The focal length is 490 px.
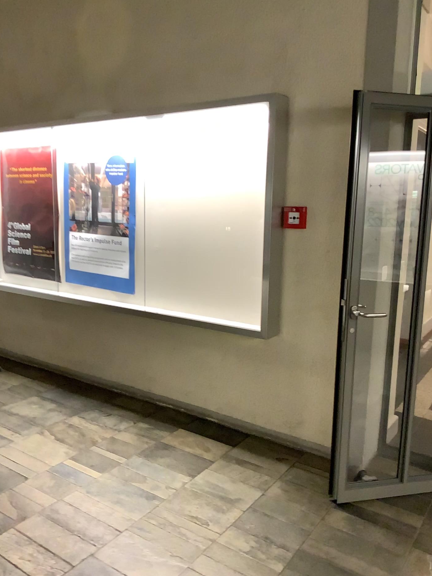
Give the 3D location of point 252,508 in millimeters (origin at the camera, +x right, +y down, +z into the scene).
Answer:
(191, 1151, 2594)

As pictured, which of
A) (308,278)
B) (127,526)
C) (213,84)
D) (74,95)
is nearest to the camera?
(127,526)

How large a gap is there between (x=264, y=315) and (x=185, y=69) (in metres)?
1.78

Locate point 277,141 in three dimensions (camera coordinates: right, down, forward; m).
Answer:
(0.38, -0.90, 3.00)

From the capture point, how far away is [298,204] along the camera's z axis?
9.97 ft

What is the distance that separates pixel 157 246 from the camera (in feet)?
12.1

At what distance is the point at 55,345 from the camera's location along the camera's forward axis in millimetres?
4545

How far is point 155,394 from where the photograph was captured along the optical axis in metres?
3.90

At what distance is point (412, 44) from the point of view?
304 centimetres

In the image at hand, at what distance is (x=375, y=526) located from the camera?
2469 mm

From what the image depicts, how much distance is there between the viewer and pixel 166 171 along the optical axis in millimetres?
3537

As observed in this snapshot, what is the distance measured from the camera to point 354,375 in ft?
9.41

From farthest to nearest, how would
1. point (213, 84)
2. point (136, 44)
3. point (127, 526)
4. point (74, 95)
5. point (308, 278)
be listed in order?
point (74, 95), point (136, 44), point (213, 84), point (308, 278), point (127, 526)

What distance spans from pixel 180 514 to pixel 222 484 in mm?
345

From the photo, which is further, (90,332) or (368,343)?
(90,332)

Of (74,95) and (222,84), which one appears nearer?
(222,84)

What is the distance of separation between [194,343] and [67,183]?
1.77 meters

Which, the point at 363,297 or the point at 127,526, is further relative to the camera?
the point at 363,297

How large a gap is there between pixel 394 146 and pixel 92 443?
8.50 ft

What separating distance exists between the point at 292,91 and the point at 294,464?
2275 millimetres

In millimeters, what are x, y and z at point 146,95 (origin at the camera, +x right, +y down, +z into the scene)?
(-518, -1422, 3608)

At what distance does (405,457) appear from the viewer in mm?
2757

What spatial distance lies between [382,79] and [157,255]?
1.91 metres
